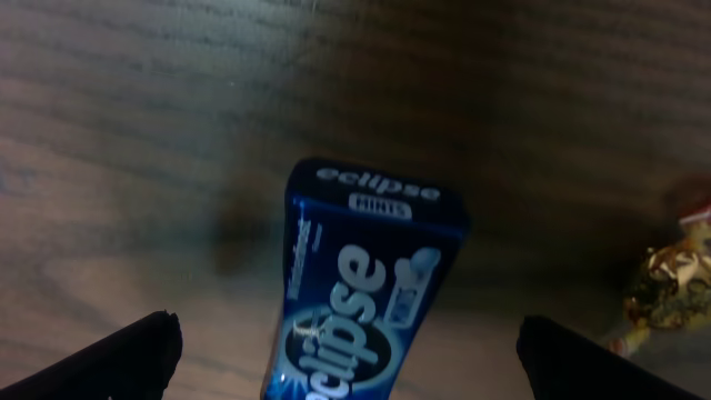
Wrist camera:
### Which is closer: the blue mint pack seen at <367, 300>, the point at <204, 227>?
Closer: the blue mint pack seen at <367, 300>

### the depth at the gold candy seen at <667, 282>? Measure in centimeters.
The gold candy seen at <667, 282> sits about 8.6 cm away.

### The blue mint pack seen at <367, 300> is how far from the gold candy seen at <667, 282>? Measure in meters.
That's roughly 0.072 m.

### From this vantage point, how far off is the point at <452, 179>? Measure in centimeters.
Its depth is about 9.3 cm.

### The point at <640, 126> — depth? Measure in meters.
Its depth is about 0.084 m.

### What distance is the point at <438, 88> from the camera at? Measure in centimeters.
Estimated at 8.3 cm.

